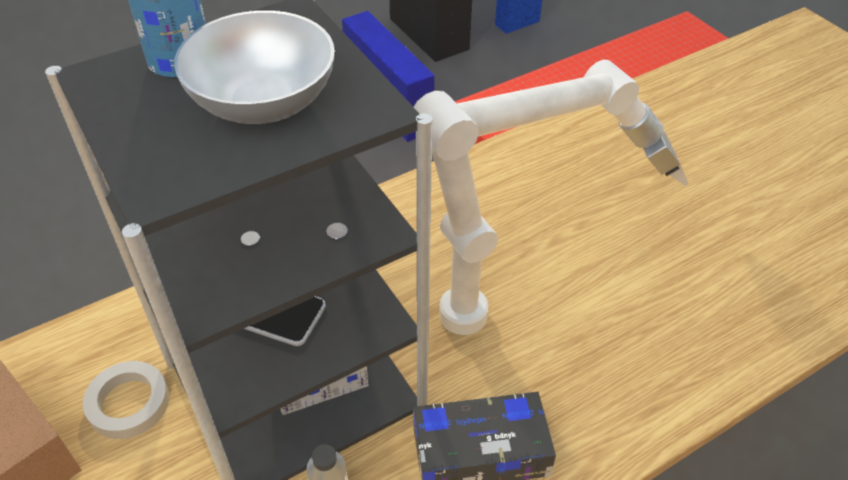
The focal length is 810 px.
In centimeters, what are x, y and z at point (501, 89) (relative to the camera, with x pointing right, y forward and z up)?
(20.2, 211.3, 39.3)

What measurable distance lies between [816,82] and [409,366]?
110.6cm

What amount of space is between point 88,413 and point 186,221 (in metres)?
0.397

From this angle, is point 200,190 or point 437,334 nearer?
point 200,190

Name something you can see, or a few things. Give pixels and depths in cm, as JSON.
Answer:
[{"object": "box", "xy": [484, 439], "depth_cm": 107.5}, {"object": "bowl", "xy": [255, 65], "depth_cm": 81.8}]

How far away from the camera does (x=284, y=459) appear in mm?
1108

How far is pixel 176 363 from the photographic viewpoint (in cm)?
81.2

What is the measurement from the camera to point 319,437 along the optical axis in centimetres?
113.1

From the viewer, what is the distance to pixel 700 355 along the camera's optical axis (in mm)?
1240

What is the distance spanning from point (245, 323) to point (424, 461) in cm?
35.0

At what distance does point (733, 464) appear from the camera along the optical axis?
1.992 m

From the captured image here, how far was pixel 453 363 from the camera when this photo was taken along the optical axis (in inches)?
48.36

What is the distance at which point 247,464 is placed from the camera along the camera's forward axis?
3.620 feet

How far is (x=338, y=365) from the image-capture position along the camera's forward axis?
1003mm

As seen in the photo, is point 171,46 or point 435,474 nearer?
point 171,46

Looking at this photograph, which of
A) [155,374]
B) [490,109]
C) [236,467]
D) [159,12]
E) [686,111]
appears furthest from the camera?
[686,111]

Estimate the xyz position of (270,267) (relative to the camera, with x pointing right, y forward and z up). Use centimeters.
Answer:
(-16.7, 88.0, -3.0)

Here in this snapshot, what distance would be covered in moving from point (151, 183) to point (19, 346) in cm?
68.8
